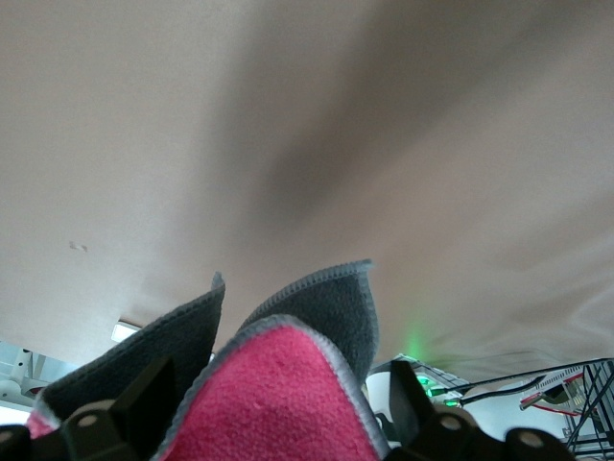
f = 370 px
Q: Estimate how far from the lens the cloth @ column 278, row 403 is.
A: 15.0cm
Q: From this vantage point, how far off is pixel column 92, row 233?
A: 58.2cm
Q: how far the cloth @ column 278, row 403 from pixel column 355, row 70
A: 29.7cm
